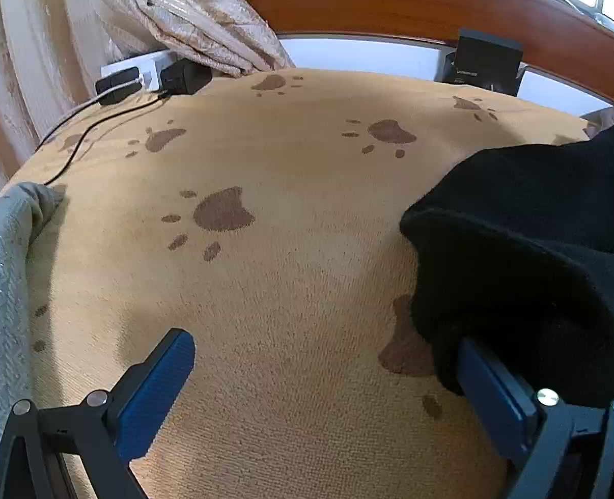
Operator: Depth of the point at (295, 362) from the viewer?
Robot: 5 in.
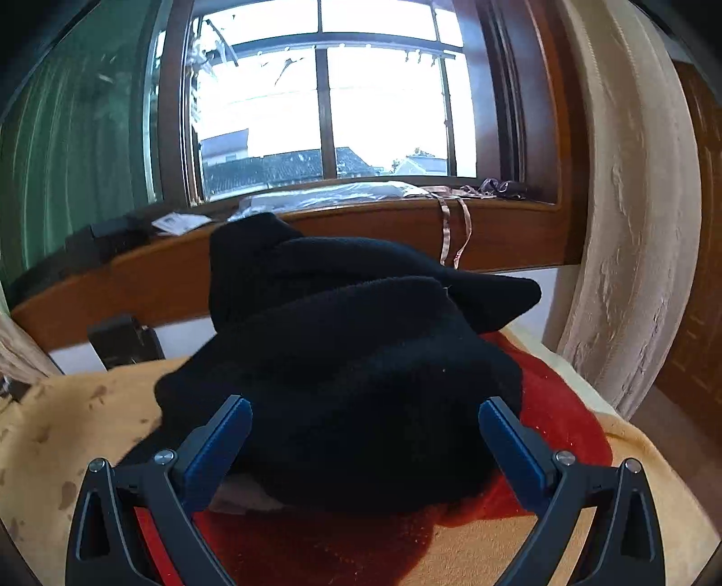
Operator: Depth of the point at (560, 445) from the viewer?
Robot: 5 in.
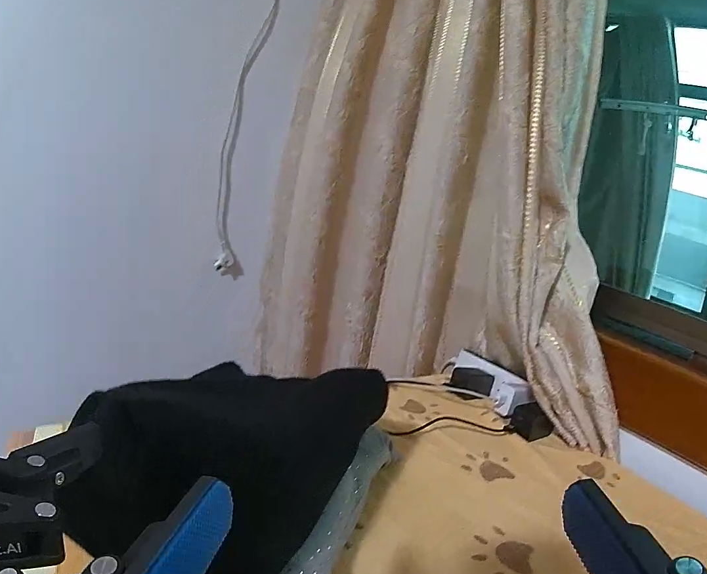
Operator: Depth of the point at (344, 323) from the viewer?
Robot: 35 in.
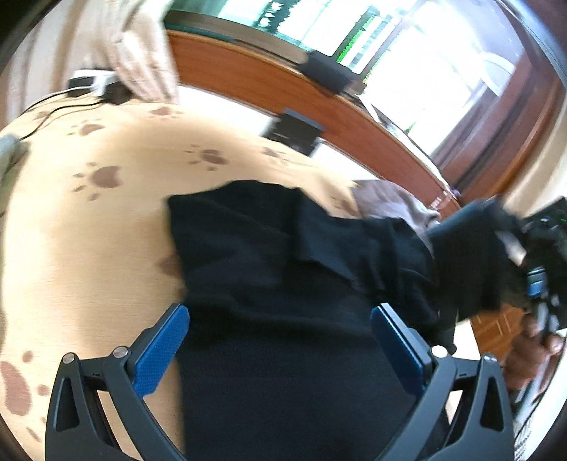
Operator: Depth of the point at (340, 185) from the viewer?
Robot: 18 in.
